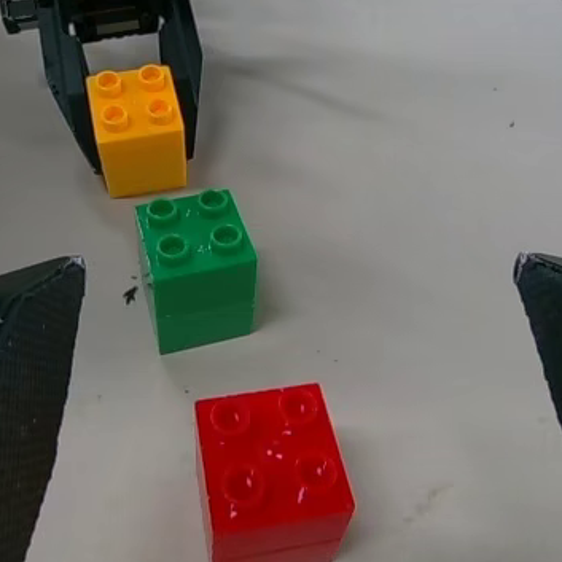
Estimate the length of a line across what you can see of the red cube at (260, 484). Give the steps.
True size ≈ 3.1 cm
Edge pixels: (205, 492), (346, 472)
Size in the image = √((346 - 205)² + (492 - 472)²) = 142 px
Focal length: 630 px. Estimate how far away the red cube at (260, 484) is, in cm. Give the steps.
Depth = focal length · true size / size in the image = 630 · 3.1 / 142 = 13.8 cm
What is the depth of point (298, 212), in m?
0.234
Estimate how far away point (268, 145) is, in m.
0.260
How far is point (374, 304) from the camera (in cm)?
20.8
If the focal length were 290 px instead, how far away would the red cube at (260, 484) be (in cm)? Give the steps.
Depth = focal length · true size / size in the image = 290 · 3.1 / 142 = 6.3 cm
